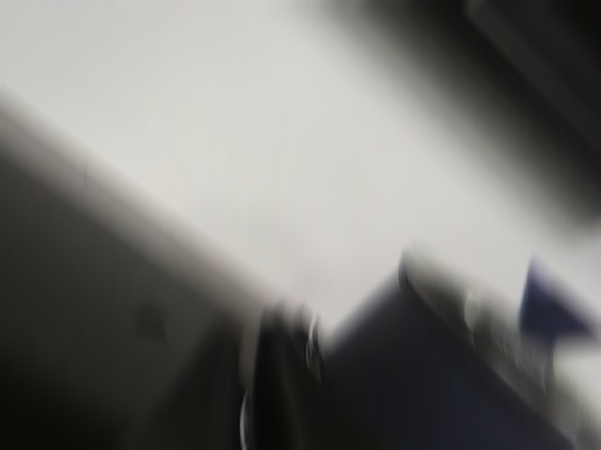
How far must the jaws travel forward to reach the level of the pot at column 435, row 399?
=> 0.149 metres
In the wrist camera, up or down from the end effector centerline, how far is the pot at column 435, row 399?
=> 0.132 metres down
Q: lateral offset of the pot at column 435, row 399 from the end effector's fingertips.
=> 0.095 metres to the right
